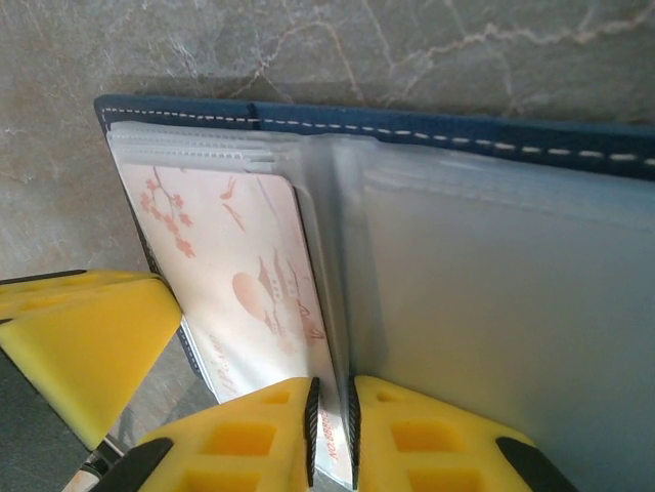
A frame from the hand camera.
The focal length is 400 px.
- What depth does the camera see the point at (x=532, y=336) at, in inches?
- 2.4 in
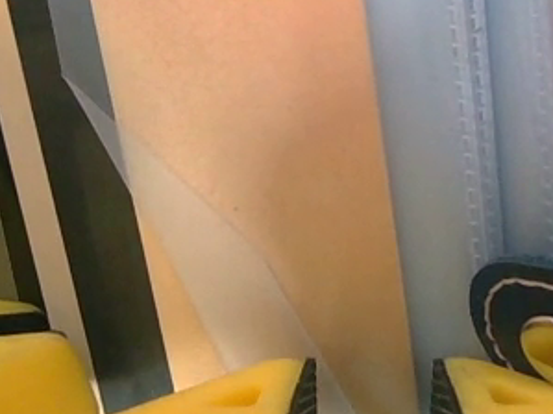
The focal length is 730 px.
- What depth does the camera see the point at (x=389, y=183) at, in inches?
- 3.3 in
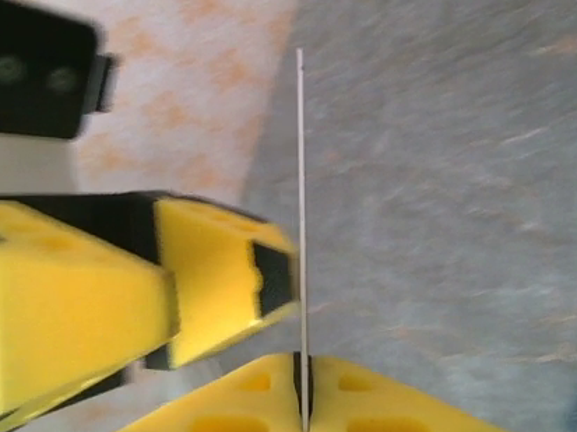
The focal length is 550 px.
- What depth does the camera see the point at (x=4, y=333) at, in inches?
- 4.3 in
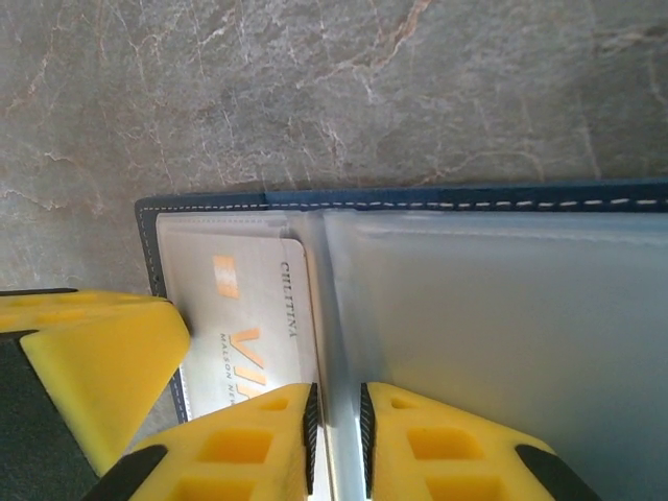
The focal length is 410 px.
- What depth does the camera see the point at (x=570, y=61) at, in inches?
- 2.3 in
